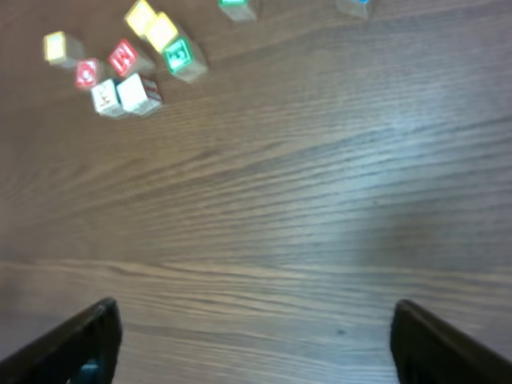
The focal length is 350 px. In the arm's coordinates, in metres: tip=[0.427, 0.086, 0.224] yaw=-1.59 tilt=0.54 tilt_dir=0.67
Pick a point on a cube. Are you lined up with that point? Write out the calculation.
Cube: pixel (185, 59)
Going straight down, the gripper lands at: (345, 225)
Gap right in the picture ≈ -0.152 m
Gap up in the picture ≈ 0.157 m
Picture right, in the arm's axes = (cos(yaw), sin(yaw)) = (cos(-1.59), sin(-1.59)) = (-0.019, -1.000)
Picture up, in the arm's axes = (-sin(yaw), cos(yaw)) = (1.000, -0.019)
Move = gap right × picture right + gap up × picture up = -0.152 × (-0.019, -1.000) + 0.157 × (1.000, -0.019) = (0.160, 0.149) m
Goal = tip + move = (0.427, 0.086) + (0.160, 0.149) = (0.587, 0.235) m
Distance to move = √(0.160² + 0.149²) = 0.219 m
Lined up (within 0.02 m)? 0.219 ≥ 0.02, so no
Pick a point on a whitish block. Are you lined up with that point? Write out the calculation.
Whitish block: pixel (63, 48)
Going straight down, the gripper lands at: (345, 225)
Gap right in the picture ≈ -0.322 m
Gap up in the picture ≈ 0.193 m
Picture right, in the arm's axes = (cos(yaw), sin(yaw)) = (cos(-1.59), sin(-1.59)) = (-0.019, -1.000)
Picture up, in the arm's axes = (-sin(yaw), cos(yaw)) = (1.000, -0.019)
Move = gap right × picture right + gap up × picture up = -0.322 × (-0.019, -1.000) + 0.193 × (1.000, -0.019) = (0.199, 0.318) m
Goal = tip + move = (0.427, 0.086) + (0.199, 0.318) = (0.626, 0.404) m
Distance to move = √(0.199² + 0.318²) = 0.375 m
Lined up (within 0.02 m)? 0.375 ≥ 0.02, so no
